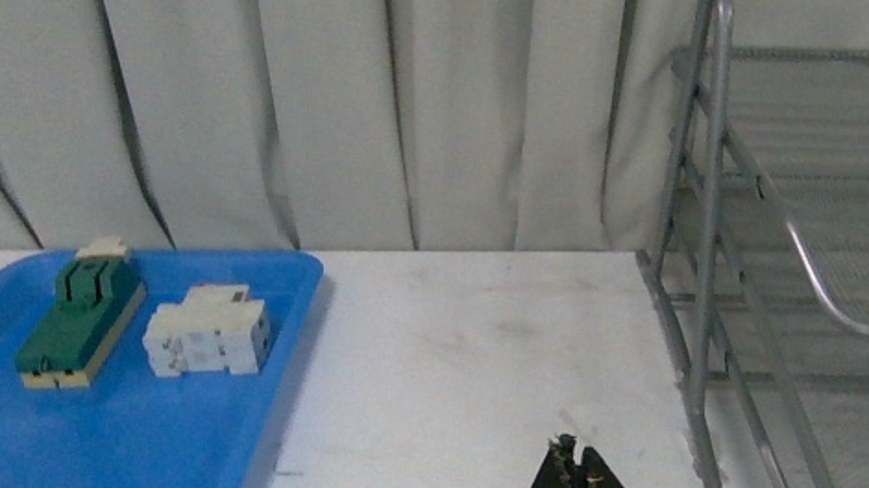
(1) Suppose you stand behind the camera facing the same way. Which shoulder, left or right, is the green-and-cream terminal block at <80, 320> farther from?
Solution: right
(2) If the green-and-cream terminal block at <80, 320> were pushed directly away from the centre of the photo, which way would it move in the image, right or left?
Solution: left
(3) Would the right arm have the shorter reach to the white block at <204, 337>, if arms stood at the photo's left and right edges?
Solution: no
